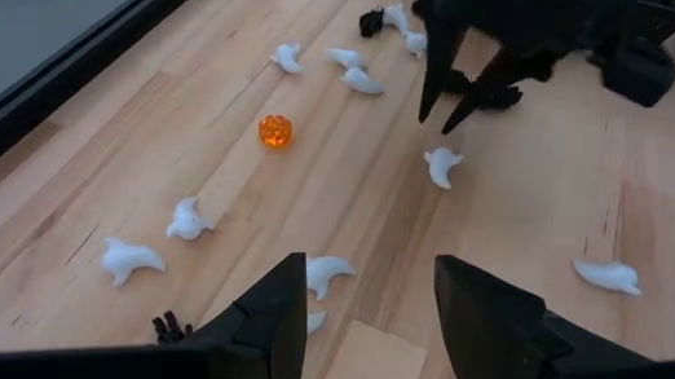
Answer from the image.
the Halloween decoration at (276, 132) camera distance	11 in
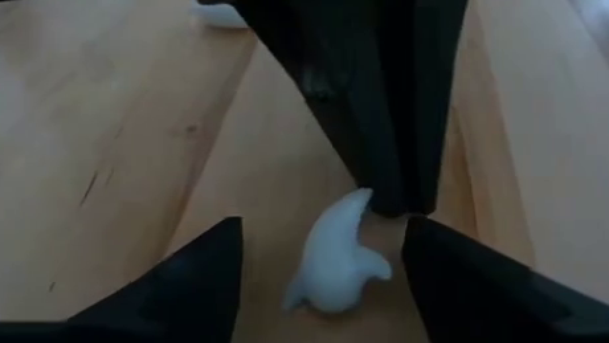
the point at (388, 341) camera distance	3 in
